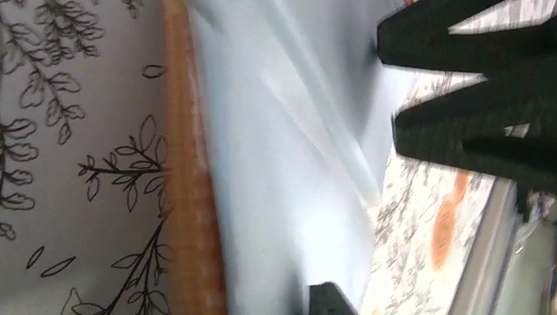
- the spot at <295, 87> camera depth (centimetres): 10.4
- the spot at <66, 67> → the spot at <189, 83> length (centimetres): 2.1
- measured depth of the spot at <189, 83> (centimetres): 8.4
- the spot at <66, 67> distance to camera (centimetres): 7.1
